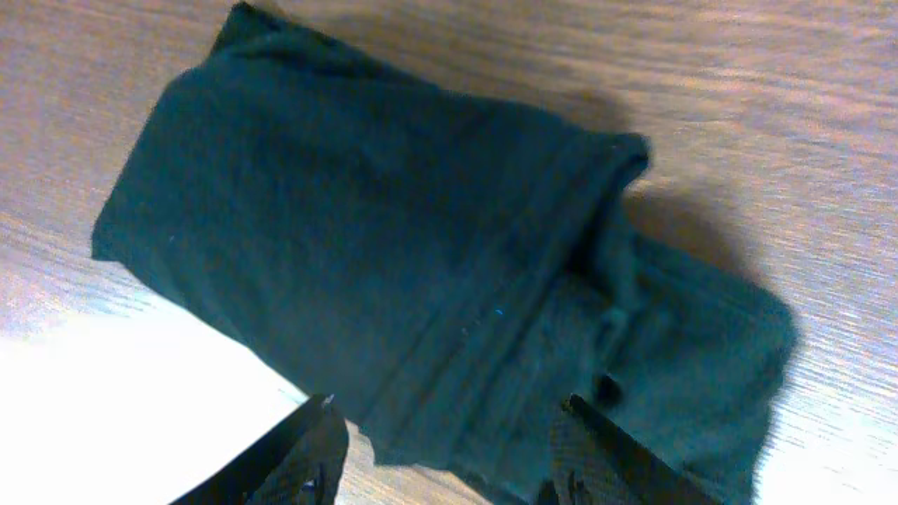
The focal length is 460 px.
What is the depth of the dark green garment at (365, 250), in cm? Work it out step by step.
Physical size ≈ 25.2 cm
Edges: (124, 170), (777, 388)
Size in the image = sqrt((777 - 124)^2 + (388 - 170)^2) = 688 px
Depth = focal length * physical size / size in the image = 460 * 25.2 / 688 = 16.8 cm
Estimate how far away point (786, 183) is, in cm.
14.4
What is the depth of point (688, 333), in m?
0.133
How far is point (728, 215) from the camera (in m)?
0.150
